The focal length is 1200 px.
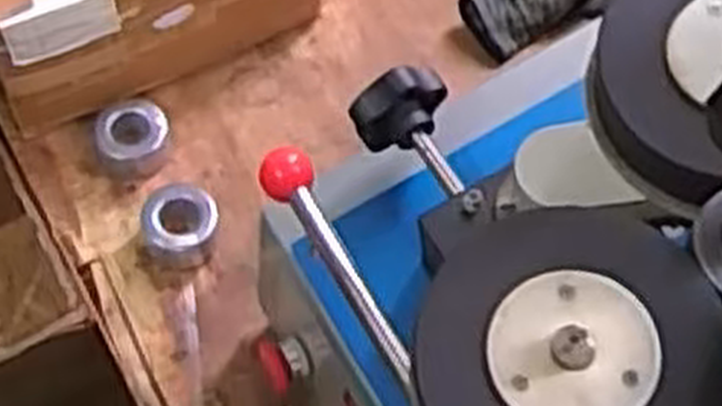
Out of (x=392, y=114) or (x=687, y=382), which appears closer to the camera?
(x=687, y=382)

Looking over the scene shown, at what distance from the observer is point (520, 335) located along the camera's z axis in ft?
1.699

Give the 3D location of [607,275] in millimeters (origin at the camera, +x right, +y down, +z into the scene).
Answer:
(105, 31, 523)

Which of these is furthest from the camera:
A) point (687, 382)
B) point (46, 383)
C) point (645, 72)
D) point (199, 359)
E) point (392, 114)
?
point (46, 383)

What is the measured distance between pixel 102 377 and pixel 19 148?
0.232 m

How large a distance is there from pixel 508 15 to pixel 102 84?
368mm

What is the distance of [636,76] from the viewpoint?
55.8cm

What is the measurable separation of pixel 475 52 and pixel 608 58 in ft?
1.774

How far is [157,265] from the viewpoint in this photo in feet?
3.183

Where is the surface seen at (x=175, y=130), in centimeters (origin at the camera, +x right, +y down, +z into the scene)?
(-16.1, -6.3, 102.7)

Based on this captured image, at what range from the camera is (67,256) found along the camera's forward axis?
97.9 centimetres

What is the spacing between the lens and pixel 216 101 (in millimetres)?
1050

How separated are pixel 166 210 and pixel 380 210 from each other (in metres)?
0.240

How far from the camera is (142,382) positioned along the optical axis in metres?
0.940

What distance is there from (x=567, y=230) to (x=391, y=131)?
238 millimetres

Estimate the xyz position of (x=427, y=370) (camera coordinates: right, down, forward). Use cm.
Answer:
(2.9, 7.2, 52.5)

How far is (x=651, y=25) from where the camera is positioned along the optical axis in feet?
1.866

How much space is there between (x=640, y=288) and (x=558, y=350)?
0.147 ft

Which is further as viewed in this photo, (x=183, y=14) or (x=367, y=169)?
(x=183, y=14)

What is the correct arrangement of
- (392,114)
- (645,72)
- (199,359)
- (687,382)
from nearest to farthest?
(687,382), (645,72), (392,114), (199,359)

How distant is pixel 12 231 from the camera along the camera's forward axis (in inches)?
51.69

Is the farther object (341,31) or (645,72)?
(341,31)

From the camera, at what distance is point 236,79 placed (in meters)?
1.061
